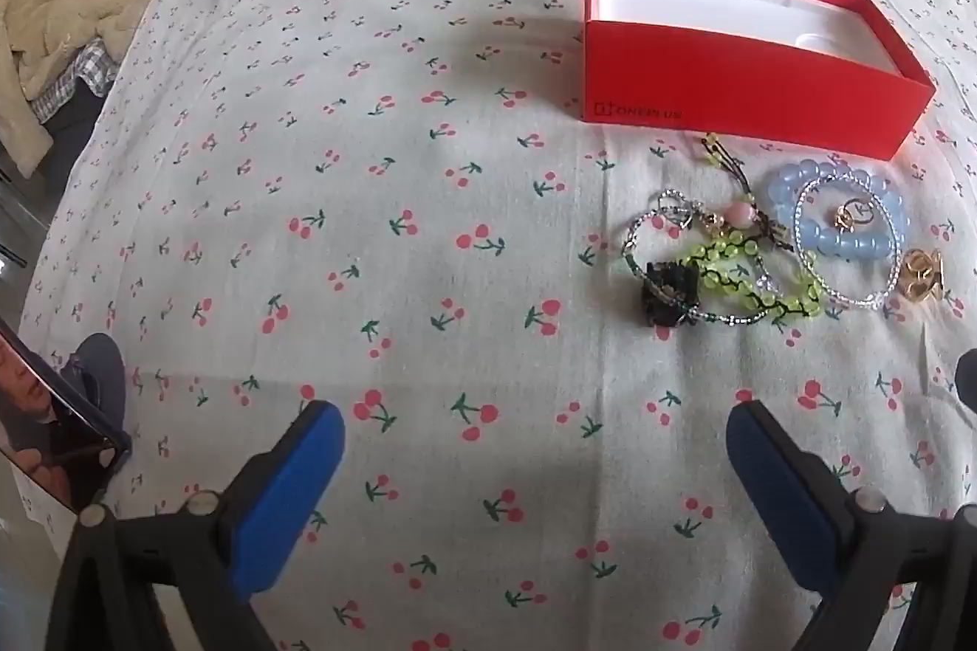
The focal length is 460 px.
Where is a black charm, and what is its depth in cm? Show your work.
Location: (671, 277)
Edges: (669, 326), (671, 262)
Apparent size = sqrt((671 - 669)^2 + (326 - 262)^2) = 64 px
Actual size ≈ 2.3 cm
Distance = focal length * actual size / apparent size = 460 * 2.3 / 64 = 16.5 cm
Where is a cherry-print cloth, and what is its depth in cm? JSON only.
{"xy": [339, 184], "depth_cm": 19.2}
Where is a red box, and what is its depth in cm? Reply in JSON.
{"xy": [692, 41], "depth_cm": 15.7}
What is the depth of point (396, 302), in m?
0.166
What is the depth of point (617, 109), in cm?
19.6
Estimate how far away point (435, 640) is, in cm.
10.7
